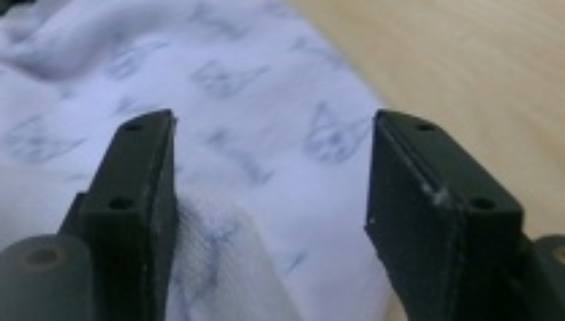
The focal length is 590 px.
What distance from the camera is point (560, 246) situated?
7.5cm

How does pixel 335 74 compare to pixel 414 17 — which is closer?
pixel 335 74

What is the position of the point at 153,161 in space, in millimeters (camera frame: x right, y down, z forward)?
(-20, 0, 88)

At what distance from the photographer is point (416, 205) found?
8.7 centimetres

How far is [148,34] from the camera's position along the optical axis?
0.260 m

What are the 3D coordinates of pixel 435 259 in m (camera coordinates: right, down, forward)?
(0.020, 0.013, 0.082)

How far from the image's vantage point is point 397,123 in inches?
4.08

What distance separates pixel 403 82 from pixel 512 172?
0.058m

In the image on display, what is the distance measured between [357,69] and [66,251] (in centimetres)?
20.5

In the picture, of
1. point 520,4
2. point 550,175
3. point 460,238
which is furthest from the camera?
point 520,4

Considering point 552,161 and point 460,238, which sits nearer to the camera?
point 460,238

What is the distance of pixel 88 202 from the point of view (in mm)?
75

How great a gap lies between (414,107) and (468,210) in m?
0.171

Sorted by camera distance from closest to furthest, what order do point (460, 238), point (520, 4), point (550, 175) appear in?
point (460, 238) → point (550, 175) → point (520, 4)

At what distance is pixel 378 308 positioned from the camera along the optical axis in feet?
0.614

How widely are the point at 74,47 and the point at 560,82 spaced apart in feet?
0.656

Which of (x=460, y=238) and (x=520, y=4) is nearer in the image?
(x=460, y=238)

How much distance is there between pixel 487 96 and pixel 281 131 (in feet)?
0.276

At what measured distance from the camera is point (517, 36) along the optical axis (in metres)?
0.258

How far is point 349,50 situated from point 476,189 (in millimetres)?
194

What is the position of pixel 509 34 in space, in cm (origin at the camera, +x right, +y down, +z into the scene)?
(9.6, -5.4, 26.0)

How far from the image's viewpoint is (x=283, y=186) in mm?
209

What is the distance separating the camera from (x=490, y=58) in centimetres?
25.2
